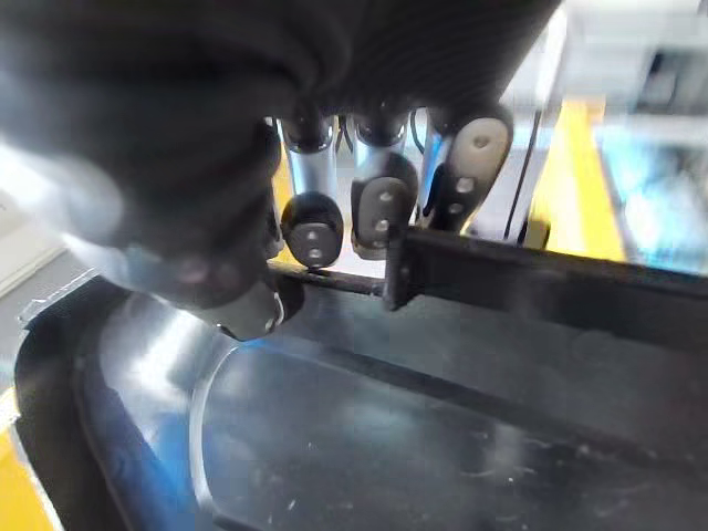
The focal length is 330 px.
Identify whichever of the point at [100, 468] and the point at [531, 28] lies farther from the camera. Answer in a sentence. Comparing the point at [100, 468] with the point at [531, 28], the object at greater depth is the point at [100, 468].
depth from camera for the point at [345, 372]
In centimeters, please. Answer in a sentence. Looking through the camera, the point at [345, 372] is about 18.9 cm away.
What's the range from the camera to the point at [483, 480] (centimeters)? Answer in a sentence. From where the picture was taken, the point at [483, 480] is about 19.5 cm away.
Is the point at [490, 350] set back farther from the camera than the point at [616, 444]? No
